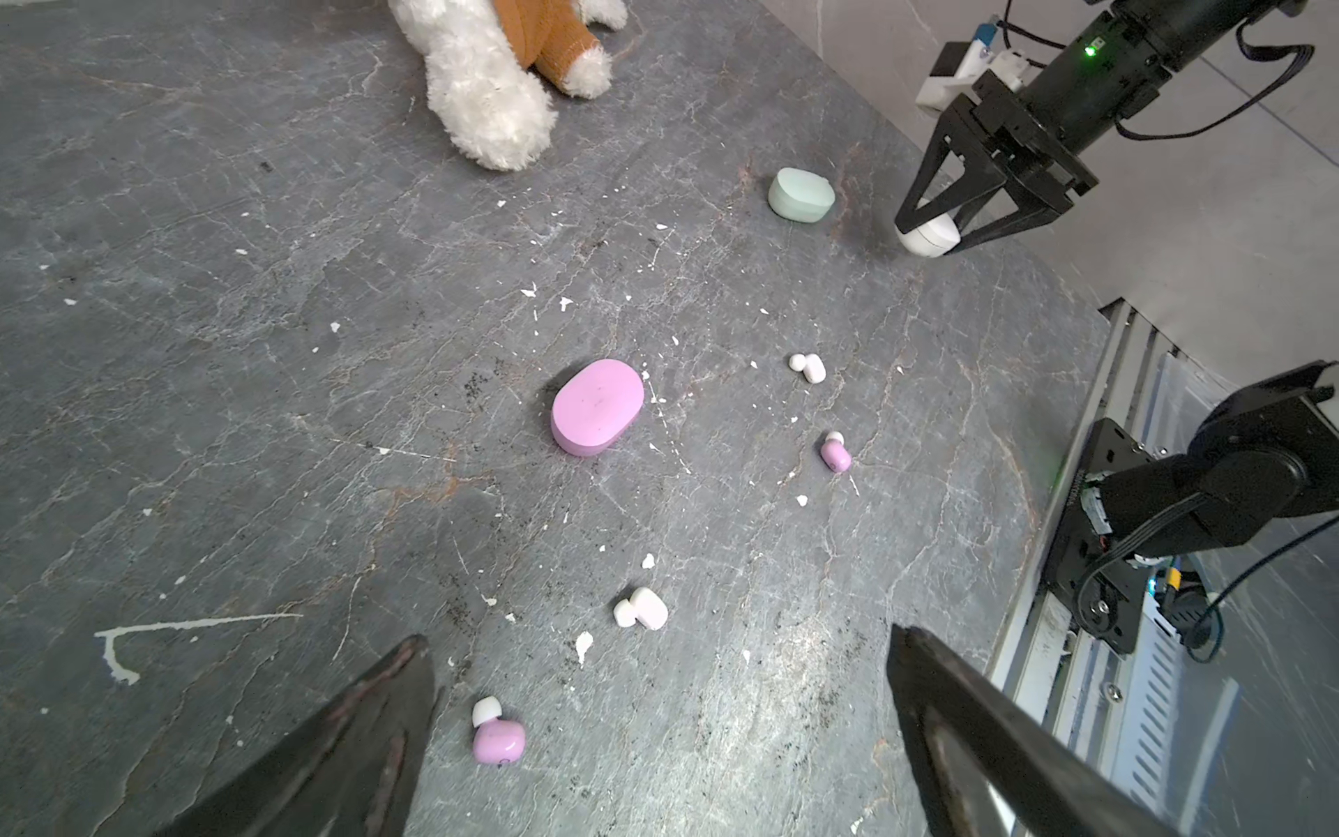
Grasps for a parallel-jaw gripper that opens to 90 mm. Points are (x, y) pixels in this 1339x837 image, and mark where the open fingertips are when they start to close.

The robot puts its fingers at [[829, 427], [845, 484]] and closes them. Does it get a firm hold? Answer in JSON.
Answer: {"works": true}

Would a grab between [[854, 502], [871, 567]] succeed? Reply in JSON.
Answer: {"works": false, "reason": "misses"}

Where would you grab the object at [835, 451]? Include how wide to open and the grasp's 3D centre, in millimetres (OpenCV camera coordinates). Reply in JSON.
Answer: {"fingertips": [[798, 446], [862, 462]], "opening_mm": 52, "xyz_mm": [115, 38, 331]}

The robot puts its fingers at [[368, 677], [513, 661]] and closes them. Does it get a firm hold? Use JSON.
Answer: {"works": false, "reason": "misses"}

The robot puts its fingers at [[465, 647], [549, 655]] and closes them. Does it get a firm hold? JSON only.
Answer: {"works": false, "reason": "misses"}

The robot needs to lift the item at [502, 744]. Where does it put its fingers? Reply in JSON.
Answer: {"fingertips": [[444, 726], [547, 725]]}

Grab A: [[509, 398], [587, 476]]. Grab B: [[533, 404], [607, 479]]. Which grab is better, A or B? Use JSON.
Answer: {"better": "B", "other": "slips"}

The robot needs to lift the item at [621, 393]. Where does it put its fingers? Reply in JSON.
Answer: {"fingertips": [[557, 380], [633, 453]]}

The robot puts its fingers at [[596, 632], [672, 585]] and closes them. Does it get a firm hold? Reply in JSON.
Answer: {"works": true}

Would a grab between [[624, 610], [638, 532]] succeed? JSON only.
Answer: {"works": false, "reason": "finger_hits_object"}

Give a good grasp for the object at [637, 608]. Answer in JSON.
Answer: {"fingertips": [[634, 652], [645, 569]]}

